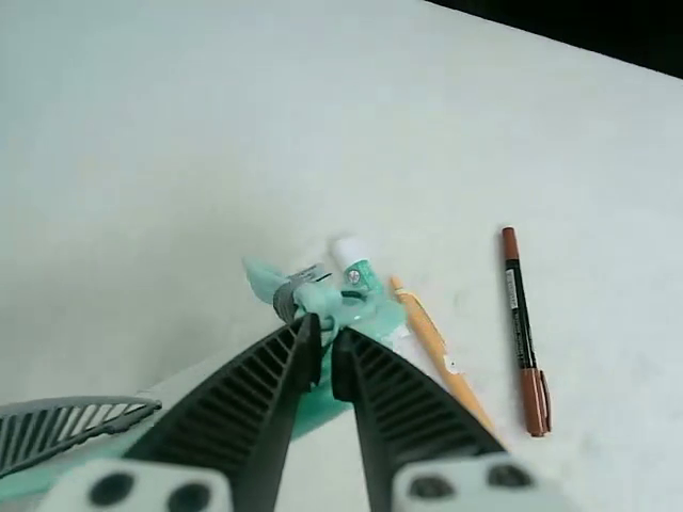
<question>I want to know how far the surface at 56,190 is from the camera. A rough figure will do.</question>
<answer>16 inches</answer>
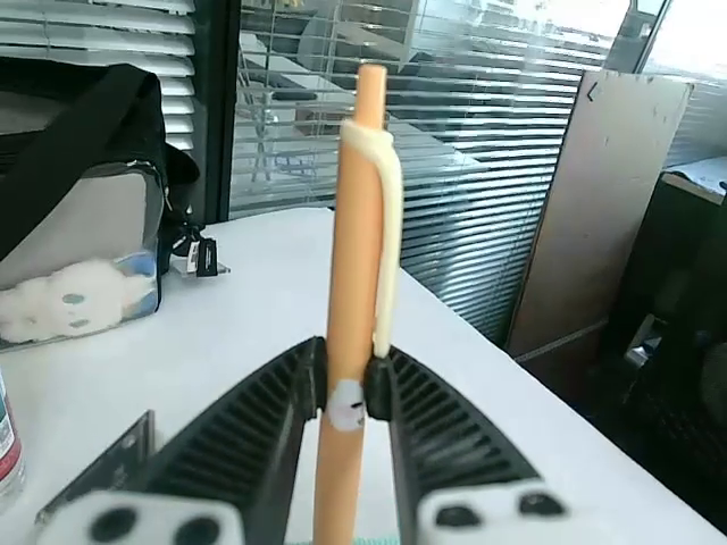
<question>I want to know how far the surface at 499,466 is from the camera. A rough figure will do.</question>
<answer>4 inches</answer>
